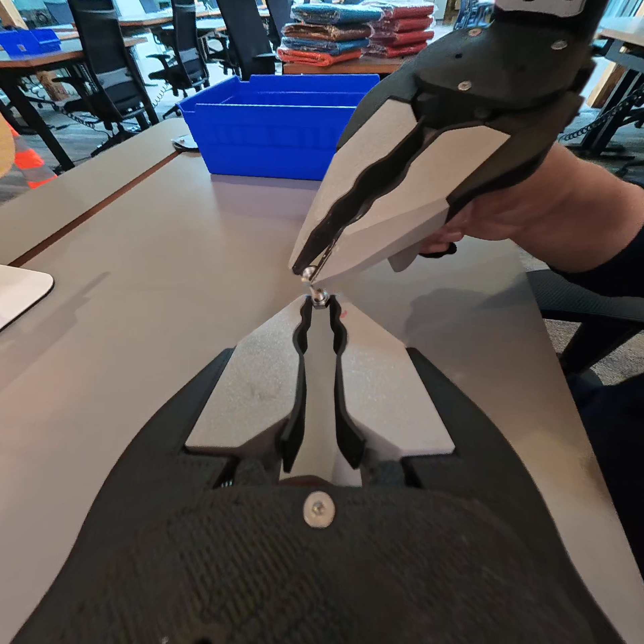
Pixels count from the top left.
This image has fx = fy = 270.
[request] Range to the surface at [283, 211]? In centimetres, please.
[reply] approx. 39.3 cm
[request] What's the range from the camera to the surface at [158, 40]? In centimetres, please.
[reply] approx. 358.0 cm
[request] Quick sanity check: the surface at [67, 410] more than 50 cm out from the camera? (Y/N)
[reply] N
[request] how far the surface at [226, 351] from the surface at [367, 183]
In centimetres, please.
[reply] approx. 10.1 cm
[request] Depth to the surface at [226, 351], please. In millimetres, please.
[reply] approx. 94 mm
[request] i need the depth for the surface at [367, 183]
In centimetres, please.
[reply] approx. 13.0 cm
